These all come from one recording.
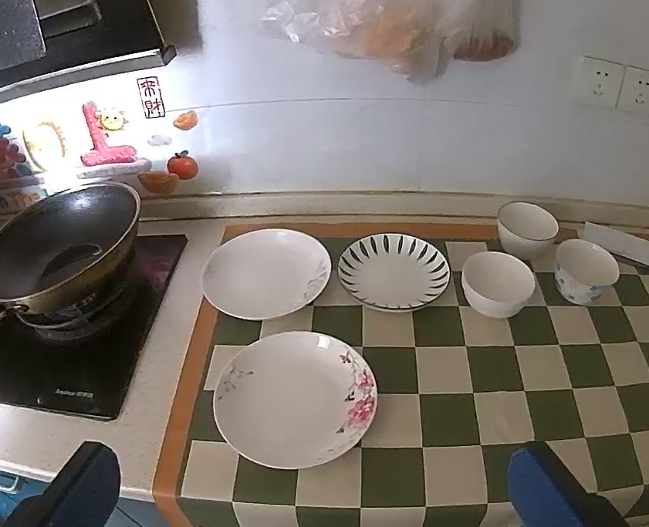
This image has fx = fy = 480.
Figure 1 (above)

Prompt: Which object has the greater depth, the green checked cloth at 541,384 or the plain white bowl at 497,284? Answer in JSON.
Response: {"estimate": "plain white bowl"}

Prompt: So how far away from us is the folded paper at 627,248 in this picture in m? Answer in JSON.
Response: {"estimate_m": 0.775}

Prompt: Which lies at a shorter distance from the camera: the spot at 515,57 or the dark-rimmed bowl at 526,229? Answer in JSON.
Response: {"estimate": "spot at 515,57"}

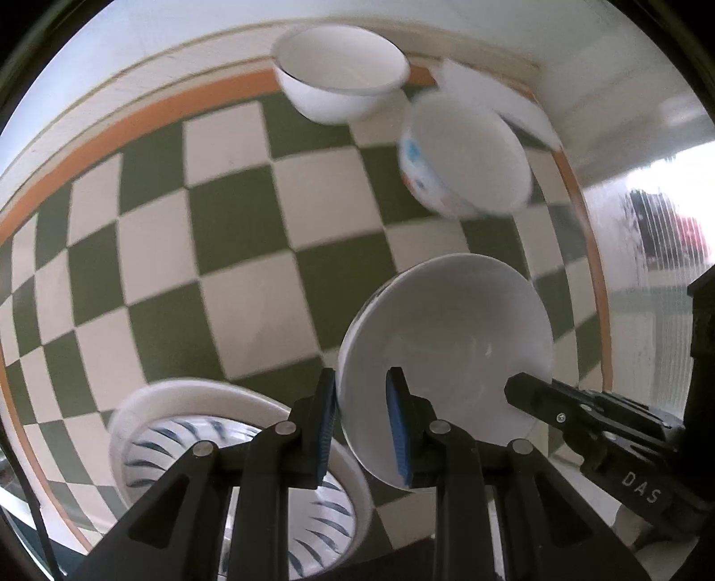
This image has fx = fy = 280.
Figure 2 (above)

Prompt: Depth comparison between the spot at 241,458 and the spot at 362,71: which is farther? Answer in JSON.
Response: {"estimate": "spot at 362,71"}

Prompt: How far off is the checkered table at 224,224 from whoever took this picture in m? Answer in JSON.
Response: {"estimate_m": 0.197}

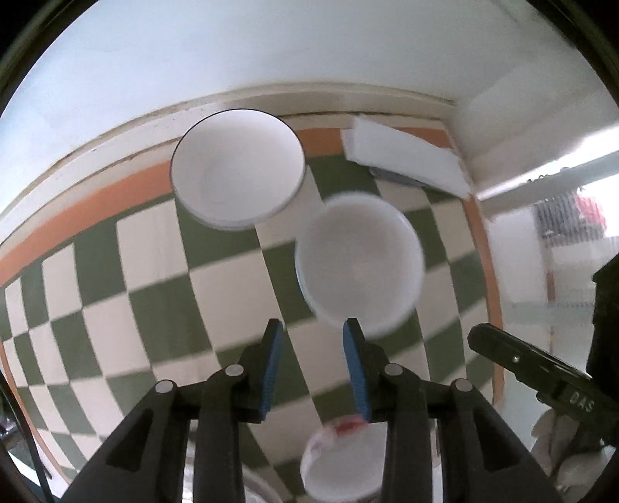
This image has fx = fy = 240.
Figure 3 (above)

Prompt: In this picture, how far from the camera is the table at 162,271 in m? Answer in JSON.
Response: {"estimate_m": 0.202}

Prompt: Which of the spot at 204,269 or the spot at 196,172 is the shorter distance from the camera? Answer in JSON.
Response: {"estimate": "spot at 196,172"}

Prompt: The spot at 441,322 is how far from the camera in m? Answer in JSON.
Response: {"estimate_m": 0.280}

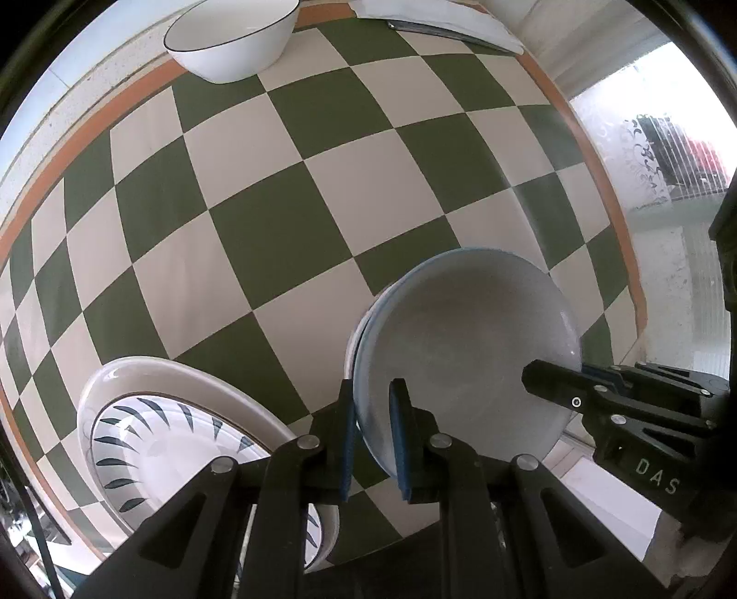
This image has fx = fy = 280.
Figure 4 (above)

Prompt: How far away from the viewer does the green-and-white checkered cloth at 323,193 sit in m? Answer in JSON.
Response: {"estimate_m": 0.177}

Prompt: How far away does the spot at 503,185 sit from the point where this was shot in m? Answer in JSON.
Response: {"estimate_m": 0.201}

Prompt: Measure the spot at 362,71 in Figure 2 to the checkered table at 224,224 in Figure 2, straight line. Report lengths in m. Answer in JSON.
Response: {"estimate_m": 0.194}

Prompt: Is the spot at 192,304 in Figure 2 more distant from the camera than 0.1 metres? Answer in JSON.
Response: {"estimate": true}

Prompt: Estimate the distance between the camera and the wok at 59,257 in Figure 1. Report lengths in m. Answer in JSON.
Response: {"estimate_m": 0.759}

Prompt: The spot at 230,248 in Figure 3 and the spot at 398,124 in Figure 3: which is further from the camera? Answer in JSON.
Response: {"estimate": "spot at 398,124 in Figure 3"}

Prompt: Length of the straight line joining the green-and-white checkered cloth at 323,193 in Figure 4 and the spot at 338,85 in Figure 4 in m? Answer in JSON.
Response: {"estimate_m": 0.103}

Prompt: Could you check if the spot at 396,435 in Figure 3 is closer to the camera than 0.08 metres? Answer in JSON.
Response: {"estimate": true}

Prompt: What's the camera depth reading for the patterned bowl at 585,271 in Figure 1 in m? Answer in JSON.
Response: {"estimate_m": 0.719}

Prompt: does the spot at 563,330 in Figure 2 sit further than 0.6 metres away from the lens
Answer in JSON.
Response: {"estimate": false}

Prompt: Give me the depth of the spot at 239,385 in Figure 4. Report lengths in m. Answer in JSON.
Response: {"estimate_m": 0.175}

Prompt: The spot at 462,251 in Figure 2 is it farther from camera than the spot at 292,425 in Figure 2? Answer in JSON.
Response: {"estimate": true}

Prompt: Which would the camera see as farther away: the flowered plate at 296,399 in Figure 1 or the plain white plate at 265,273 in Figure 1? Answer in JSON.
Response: {"estimate": "plain white plate"}

